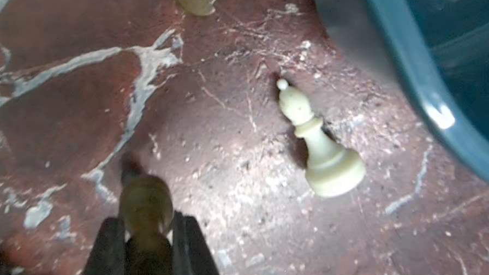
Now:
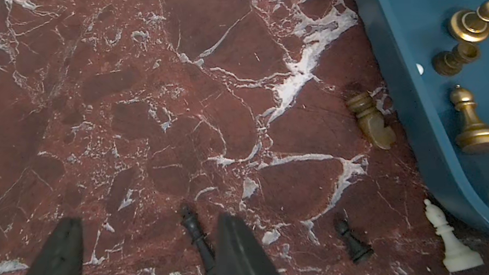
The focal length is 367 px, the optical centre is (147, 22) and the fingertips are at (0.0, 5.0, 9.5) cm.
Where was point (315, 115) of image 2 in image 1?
out of view
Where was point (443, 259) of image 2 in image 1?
[306, 169]
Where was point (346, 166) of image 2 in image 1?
[146, 58]
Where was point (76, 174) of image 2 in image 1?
out of view
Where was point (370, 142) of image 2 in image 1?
[181, 5]
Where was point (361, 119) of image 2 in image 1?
out of view
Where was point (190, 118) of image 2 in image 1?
out of view
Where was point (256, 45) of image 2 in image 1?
out of view
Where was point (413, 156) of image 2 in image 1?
[264, 3]
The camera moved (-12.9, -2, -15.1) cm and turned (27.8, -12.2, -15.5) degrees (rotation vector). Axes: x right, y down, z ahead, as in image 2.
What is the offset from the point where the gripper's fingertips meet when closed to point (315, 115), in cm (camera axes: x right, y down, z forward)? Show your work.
In image 1: out of view, so can't triangulate
Depth by eye ≈ 28.1 cm
Right of the camera ≈ 12.9 cm
Down from the camera ≈ 6.7 cm
Offset = (right, down, depth) − fingertips = (12.9, 6.7, 28.1) − (0.0, 5.0, 9.5) = (12.9, 1.7, 18.6) cm
Would closing now pinch that exact spot? no
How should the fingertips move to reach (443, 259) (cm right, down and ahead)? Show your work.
In image 1: (306, 169)
Lens distortion: small
Corrected for the turn = (306, 169) rotated by (-27.8, 12.2, 15.5) degrees = (416, 603)
Parallax in y = 603 − 259 = 344 px
Pixels from centre = 603 − 22 = 581 px
Depth = (focal length × move down − pixels from centre × move ahead) / parallax = (367 × (-2) − 581 × (-15.1)) / 344 = (-734 − (-8773.1)) / 344 = 8039.1 / 344 = 23.4 cm
Right of the camera ≈ 18.9 cm
Down from the camera ≈ 14.2 cm
Offset = (right, down, depth) − fingertips = (18.9, 14.2, 23.4) − (0.0, 5.0, 9.5) = (18.9, 9.2, 13.9) cm
Would closing now pinch that exact spot? no
